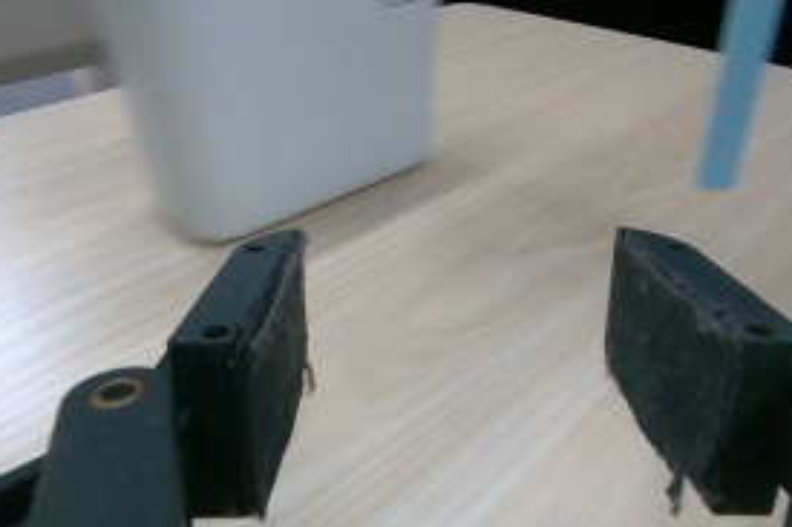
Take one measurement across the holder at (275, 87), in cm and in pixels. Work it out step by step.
Real size: about 13.9 cm
Edge pixels: (131, 102), (431, 67)
Size in pixels = sqrt((431 - 131)^2 + (102 - 67)^2) = 302 px
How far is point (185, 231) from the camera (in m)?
0.283
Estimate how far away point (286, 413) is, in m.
0.085
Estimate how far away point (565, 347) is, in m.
0.225
